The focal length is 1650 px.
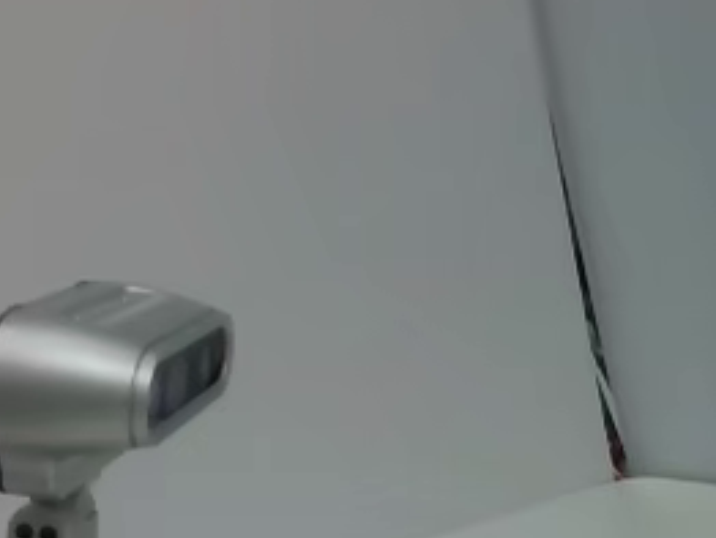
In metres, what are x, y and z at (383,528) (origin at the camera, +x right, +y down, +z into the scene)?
(0.014, 0.144, 0.915)

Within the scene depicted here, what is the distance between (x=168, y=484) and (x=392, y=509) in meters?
0.130

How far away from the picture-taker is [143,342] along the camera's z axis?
0.415 metres

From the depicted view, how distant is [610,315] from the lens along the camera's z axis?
95.8 centimetres

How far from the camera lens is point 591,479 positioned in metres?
0.973

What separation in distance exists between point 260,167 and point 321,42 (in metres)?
0.075

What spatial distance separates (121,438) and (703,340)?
53.2cm

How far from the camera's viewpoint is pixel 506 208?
94.5 centimetres

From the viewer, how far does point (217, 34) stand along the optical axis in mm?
871

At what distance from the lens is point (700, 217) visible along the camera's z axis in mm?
859

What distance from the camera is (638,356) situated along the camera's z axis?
942 millimetres

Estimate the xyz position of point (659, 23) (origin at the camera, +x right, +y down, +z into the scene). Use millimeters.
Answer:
(155, -126, 851)

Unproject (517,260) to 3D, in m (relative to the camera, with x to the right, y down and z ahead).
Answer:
(0.091, -0.005, 0.949)

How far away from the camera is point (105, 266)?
2.776 feet

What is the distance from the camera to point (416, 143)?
0.921 metres

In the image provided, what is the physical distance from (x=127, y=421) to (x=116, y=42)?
1.544 ft

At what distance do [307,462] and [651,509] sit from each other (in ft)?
0.620

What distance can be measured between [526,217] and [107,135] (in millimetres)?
244
